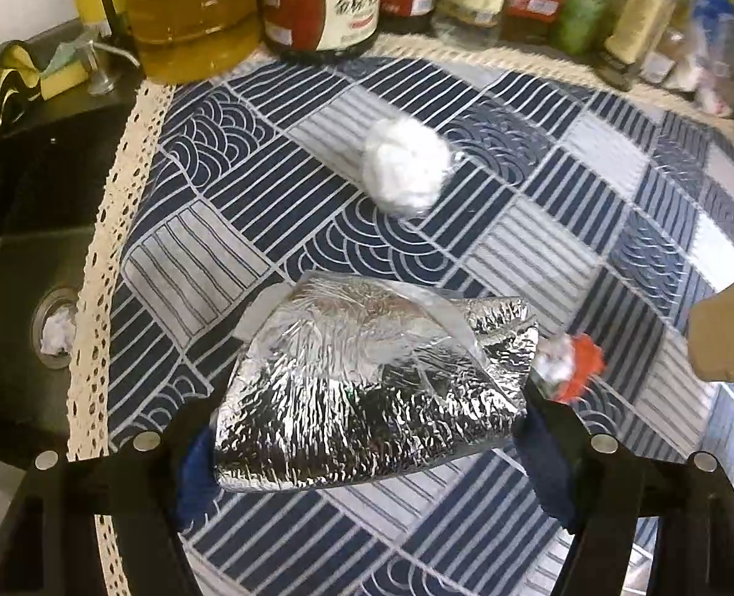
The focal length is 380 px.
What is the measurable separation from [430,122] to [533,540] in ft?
0.935

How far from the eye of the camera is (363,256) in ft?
0.728

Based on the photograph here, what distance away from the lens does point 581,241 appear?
23.5 cm

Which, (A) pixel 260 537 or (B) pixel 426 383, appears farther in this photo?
(A) pixel 260 537

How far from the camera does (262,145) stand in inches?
9.65

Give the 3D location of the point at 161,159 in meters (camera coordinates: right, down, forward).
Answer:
(-0.148, -0.096, 0.233)

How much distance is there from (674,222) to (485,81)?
20.9 cm

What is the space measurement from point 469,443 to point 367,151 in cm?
15.7

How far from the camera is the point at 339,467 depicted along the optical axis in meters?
0.083

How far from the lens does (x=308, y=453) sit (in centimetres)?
8.3

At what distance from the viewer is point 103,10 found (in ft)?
0.693

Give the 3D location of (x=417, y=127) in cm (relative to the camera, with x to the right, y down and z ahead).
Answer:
(2.6, -8.8, 18.5)

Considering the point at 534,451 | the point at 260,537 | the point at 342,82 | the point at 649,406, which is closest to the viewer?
the point at 534,451

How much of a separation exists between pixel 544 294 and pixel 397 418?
0.171 m

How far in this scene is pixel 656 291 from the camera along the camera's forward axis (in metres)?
0.226

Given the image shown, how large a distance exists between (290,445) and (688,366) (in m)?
0.284

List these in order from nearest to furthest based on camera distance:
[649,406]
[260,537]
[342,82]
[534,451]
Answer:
[534,451] < [260,537] < [649,406] < [342,82]

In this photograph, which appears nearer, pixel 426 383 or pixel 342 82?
pixel 426 383

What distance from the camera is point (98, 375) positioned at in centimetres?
18.1

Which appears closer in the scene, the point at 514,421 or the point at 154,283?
the point at 514,421

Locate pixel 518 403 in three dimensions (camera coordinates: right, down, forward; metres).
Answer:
(0.038, 0.028, 0.091)

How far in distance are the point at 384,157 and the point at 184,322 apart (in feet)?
0.465

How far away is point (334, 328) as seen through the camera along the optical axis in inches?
3.69
